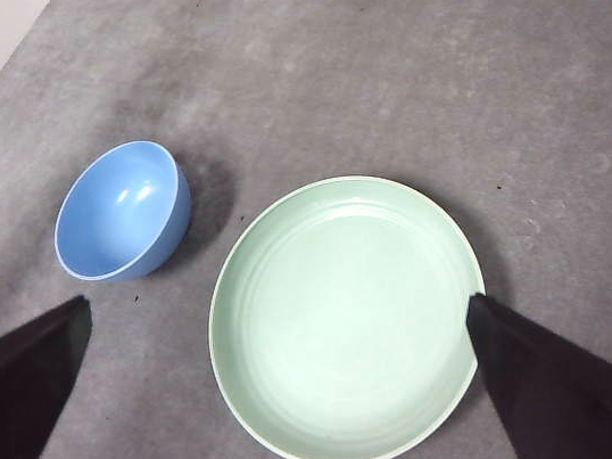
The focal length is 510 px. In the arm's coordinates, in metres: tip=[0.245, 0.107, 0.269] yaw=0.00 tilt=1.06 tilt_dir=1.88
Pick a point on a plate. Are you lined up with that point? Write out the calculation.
Plate: at (345, 314)
Spot straight below the gripper: (474, 451)
Error right in the picture ≈ -0.069 m
Error up in the picture ≈ 0.092 m
Picture right, in the arm's axes = (cos(yaw), sin(yaw)) = (cos(0.00), sin(0.00)) = (1.000, 0.000)
Picture up, in the arm's axes = (-sin(yaw), cos(yaw)) = (0.000, 1.000)
Move = error right × picture right + error up × picture up = -0.069 × (1.000, 0.000) + 0.092 × (0.000, 1.000) = (-0.069, 0.092) m
Target = tip + move = (0.245, 0.107) + (-0.069, 0.092) = (0.176, 0.199) m
Length of the move = √((-0.069)² + 0.092²) = 0.115 m
Lined up (within 0.02 m)? 0.115 ≥ 0.02, so no
